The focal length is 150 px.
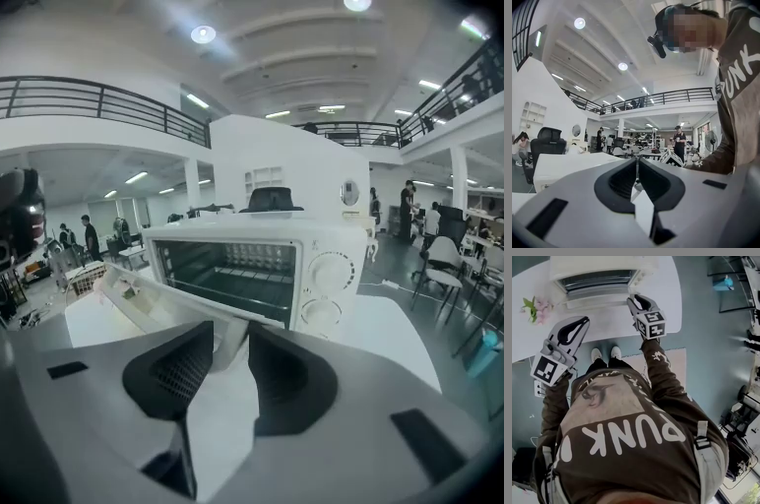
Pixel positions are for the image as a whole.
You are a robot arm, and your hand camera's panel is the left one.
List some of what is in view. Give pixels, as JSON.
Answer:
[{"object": "white door handle", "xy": [232, 338]}]

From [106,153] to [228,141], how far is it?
2826 mm

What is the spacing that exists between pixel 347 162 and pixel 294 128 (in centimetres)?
142.3

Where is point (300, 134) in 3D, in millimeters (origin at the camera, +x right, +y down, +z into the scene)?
(1188, -2658, 2836)

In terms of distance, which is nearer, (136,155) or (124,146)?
(124,146)

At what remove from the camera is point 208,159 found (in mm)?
3523

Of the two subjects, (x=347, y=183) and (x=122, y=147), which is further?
(x=347, y=183)

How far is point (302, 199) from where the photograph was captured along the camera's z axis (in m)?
3.264

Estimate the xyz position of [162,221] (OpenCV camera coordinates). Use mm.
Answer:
(-3770, -1326, 5479)

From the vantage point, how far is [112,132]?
1.296 m

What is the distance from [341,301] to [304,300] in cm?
4.7

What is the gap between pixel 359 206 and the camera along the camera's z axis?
2.953 meters

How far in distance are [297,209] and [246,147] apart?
306.5cm

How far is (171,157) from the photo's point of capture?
2794 mm

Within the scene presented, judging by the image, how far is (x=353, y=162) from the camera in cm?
275.6

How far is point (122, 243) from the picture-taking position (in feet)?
11.163

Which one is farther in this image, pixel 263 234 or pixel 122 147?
pixel 122 147

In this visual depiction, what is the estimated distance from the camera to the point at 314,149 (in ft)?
9.431
